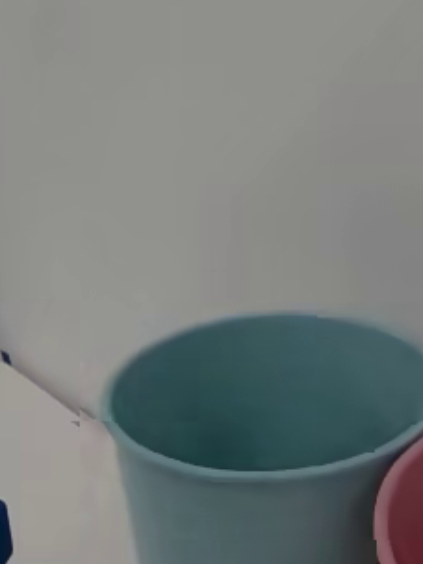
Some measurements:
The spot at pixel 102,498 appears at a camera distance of 64.8 centimetres.
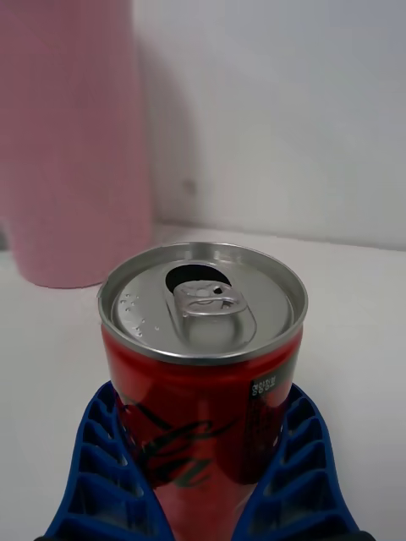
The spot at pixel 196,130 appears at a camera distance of 35.5 centimetres.
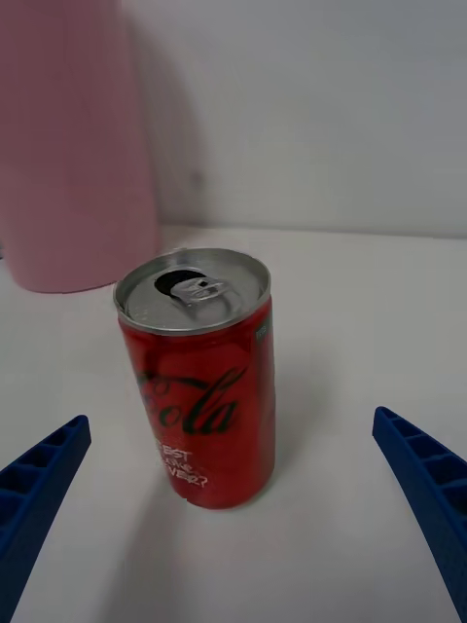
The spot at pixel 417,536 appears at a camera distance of 15.1 centimetres.
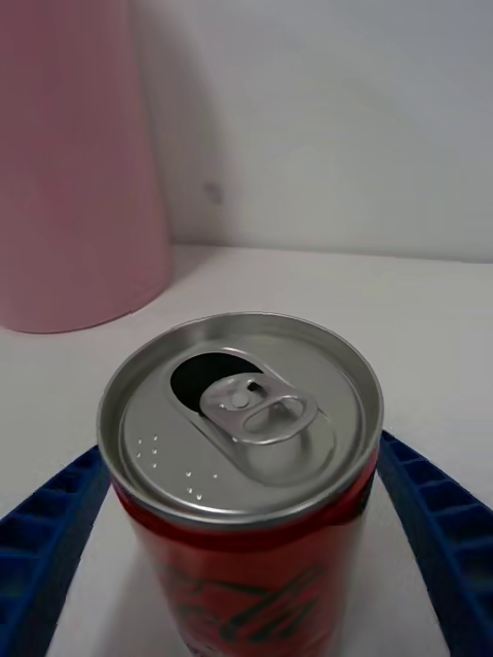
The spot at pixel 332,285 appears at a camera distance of 30.9 centimetres.
